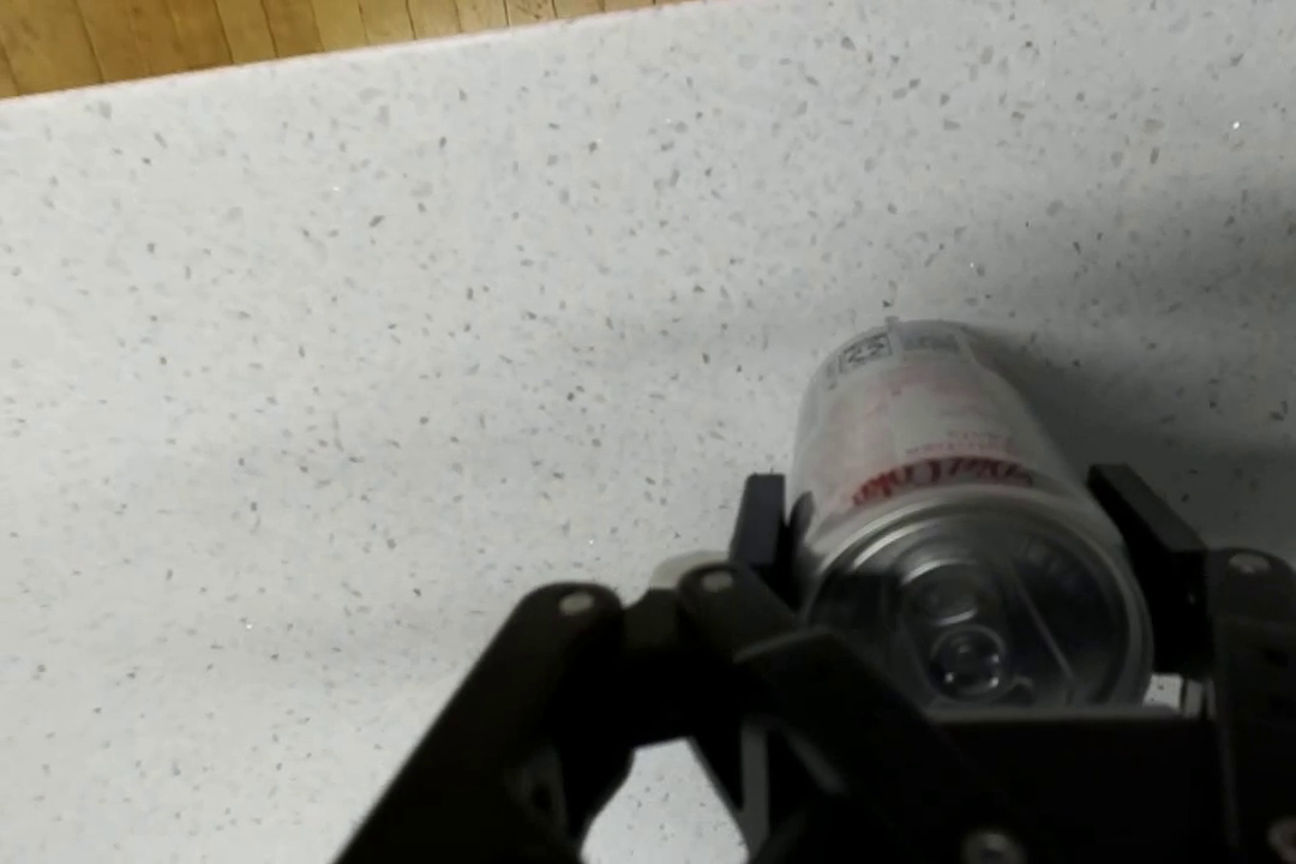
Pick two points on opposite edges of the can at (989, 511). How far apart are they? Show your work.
Actual size ≈ 4.9 cm
Endpoints: (791, 520), (1098, 507)
Size in the image = sqrt((1098 - 791)^2 + (520 - 507)^2) = 307 px
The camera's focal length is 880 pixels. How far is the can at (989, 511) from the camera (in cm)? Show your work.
Distance from the camera = focal length * actual size / size in the image = 880 * 4.9 / 307 = 14.0 cm
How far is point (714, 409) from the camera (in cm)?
23.3
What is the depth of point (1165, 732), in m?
0.095
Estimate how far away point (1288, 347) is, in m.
0.214
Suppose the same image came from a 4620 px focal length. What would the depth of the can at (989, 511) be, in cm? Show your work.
Distance from the camera = focal length * actual size / size in the image = 4620 * 4.9 / 307 = 73.7 cm
